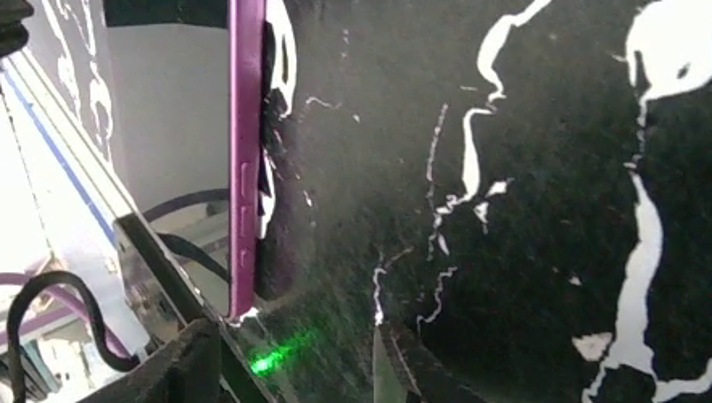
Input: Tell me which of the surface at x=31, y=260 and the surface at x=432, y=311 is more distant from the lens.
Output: the surface at x=31, y=260
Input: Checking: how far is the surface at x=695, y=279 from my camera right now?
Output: roughly 85 mm
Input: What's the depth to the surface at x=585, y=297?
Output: roughly 101 mm
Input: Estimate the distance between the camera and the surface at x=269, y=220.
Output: roughly 184 mm
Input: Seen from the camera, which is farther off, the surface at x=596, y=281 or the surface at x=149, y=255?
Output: the surface at x=149, y=255
